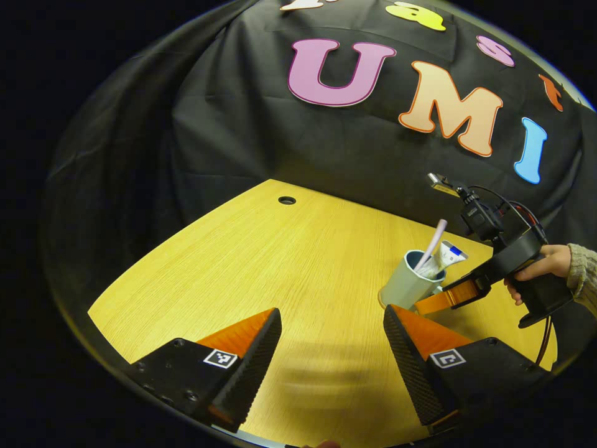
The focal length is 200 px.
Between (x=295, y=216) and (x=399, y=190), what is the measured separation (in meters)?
0.352

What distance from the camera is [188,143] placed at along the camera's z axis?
0.599m

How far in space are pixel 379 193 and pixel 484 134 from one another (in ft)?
1.488

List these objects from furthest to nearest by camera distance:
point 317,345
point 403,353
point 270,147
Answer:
point 270,147, point 317,345, point 403,353

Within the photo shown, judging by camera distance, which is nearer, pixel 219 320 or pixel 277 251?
pixel 219 320

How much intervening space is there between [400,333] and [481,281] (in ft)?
0.530

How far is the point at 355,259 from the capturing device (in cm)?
40.2

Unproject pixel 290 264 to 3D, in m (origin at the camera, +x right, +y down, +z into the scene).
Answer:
(-0.016, 0.086, 0.372)

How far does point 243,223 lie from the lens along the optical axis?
47.7 cm

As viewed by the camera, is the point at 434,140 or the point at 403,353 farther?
the point at 434,140

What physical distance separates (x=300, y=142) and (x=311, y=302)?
1.770 ft

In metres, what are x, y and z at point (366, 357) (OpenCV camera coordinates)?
(0.085, 0.214, 0.208)

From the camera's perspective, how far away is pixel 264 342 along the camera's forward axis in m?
0.101

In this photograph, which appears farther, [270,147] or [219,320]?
[270,147]

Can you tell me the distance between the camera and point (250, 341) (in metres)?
0.096

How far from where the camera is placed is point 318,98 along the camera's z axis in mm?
490

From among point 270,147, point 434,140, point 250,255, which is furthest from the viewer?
point 270,147

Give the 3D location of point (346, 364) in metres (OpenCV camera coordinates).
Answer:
(0.053, 0.215, 0.198)

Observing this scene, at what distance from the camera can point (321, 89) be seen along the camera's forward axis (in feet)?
1.540

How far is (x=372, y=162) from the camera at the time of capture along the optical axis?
1.844ft

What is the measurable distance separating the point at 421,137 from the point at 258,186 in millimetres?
568

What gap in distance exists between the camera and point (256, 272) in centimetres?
34.2

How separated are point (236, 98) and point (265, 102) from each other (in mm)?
111
